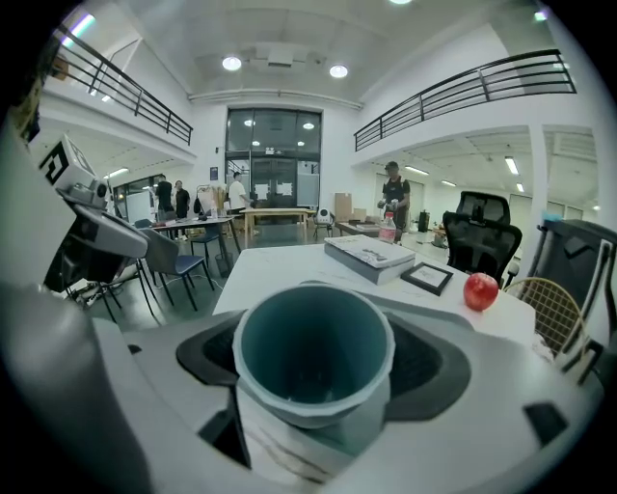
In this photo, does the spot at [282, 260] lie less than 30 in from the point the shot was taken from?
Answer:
yes
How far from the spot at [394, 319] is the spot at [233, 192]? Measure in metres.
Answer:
5.092 m
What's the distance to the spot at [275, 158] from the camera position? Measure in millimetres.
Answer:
4802 mm
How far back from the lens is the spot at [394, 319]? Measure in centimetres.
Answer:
6.4 cm
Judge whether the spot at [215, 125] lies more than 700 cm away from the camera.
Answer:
no
